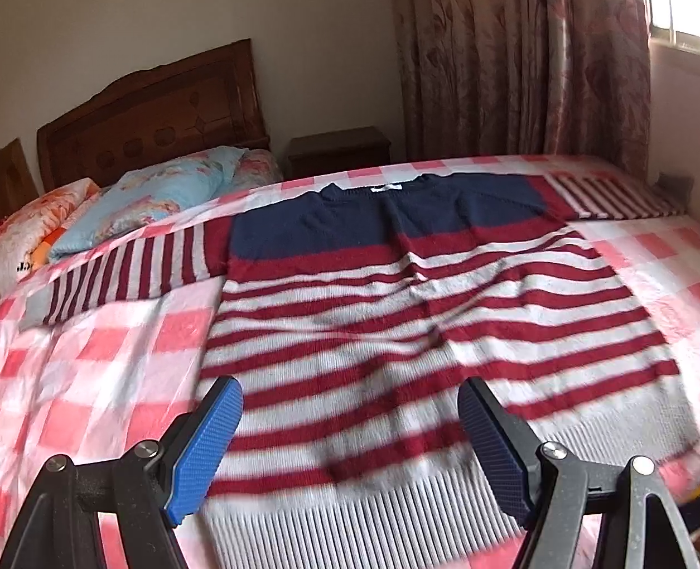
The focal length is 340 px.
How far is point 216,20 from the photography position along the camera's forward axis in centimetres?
127.9

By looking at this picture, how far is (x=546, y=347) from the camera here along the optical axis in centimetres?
22.8

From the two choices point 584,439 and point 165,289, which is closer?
point 584,439

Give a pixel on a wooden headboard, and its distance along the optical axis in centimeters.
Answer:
(150, 118), 143.6 centimeters

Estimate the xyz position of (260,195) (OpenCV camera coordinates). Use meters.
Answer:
(-0.149, -0.148, 0.544)

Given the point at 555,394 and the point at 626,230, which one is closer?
the point at 555,394

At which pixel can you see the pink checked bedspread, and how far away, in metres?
(77, 375), 0.262 metres

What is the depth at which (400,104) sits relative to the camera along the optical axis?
66.05 inches

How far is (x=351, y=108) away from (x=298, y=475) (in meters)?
1.832

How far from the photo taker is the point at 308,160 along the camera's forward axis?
1.493 meters

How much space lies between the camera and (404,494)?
0.162m

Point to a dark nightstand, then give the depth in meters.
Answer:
(339, 150), 1.482 meters

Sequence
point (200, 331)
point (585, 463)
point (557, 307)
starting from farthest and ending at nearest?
point (200, 331)
point (557, 307)
point (585, 463)

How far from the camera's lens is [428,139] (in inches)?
55.35

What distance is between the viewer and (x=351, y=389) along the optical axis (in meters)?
0.216

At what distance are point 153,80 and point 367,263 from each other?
179.0 centimetres

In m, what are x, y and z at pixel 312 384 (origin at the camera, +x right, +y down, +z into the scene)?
(-0.025, 0.068, 0.226)

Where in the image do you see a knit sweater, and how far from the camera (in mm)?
(412, 319), 265 mm

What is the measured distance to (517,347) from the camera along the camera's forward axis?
8.77 inches

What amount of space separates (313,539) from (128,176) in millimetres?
1457

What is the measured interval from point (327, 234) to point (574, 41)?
679mm
